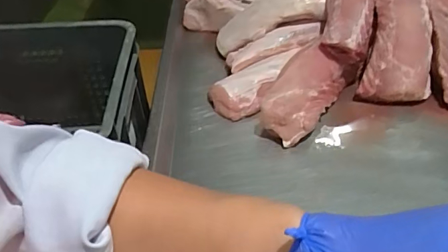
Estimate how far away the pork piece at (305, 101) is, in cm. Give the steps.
Opposite edges: (329, 53), (268, 132)
Real size ≈ 20.9 cm
Size in the image = √((329 − 268)² + (132 − 53)²) = 100 px
Focal length ≈ 420 px
Depth = focal length × real size ÷ size in the image = 420 × 20.9 ÷ 100 = 87.8 cm
